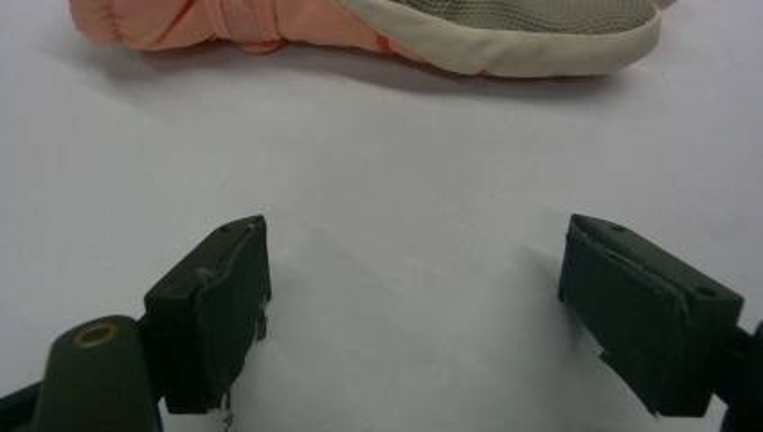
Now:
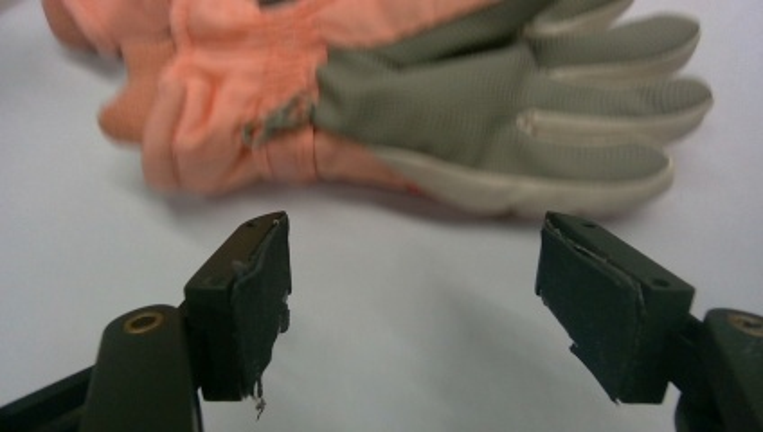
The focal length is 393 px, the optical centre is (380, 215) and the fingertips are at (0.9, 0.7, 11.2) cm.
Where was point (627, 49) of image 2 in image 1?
out of view
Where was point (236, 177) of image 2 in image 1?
[184, 30]
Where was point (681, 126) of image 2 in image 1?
out of view
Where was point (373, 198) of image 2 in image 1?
[340, 65]
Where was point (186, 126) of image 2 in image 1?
out of view
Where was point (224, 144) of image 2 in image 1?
out of view
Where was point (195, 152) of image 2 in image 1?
out of view
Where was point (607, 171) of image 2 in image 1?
[591, 23]
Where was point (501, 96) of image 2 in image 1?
out of view
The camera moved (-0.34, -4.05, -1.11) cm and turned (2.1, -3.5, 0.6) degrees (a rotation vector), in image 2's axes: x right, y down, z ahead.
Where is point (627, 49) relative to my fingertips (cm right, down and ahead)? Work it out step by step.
Match in image 1: out of view, so can't triangulate
Depth by eye: about 15.4 cm
Right of the camera: about 9.8 cm
Down from the camera: about -6.6 cm
From the fingertips = (right, down, depth) - fingertips = (9.8, -6.6, 15.4) - (0.9, 0.7, 11.2) = (8.9, -7.3, 4.2) cm
Would closing now pinch that exact spot? no
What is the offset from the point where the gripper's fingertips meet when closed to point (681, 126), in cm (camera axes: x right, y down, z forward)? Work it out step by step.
Match in image 1: out of view, so can't triangulate
Depth by eye: about 13.6 cm
Right of the camera = (x - centre x) * depth / focal length = (681 - 380) * 13.6 / 393 = 10.4 cm
Down from the camera = (y - centre y) * depth / focal length = (126 - 215) * 13.6 / 393 = -3.1 cm
From the fingertips = (right, down, depth) - fingertips = (10.4, -3.1, 13.6) - (0.9, 0.7, 11.2) = (9.5, -3.8, 2.4) cm
Would closing now pinch that exact spot? no
